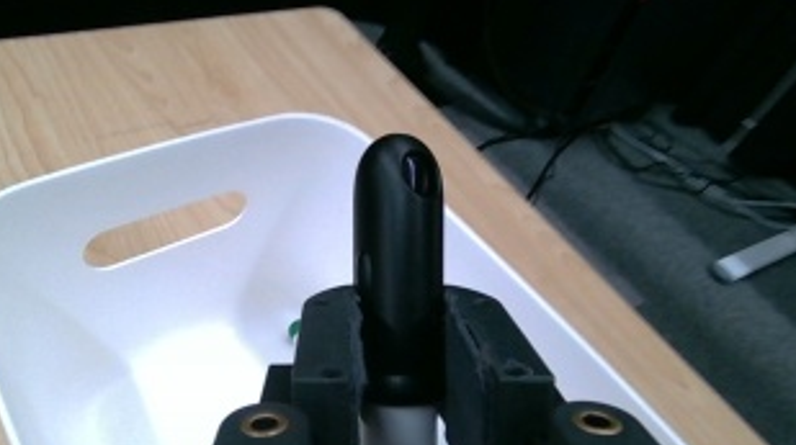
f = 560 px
What's the distance to the black-capped marker @ (398, 243) from the camera position?
0.10 m
Measured side to side, is the black-capped marker @ (398, 243) larger than 0.03 m?
nope
What's the overall length of the black-capped marker @ (398, 243)?
0.05 m
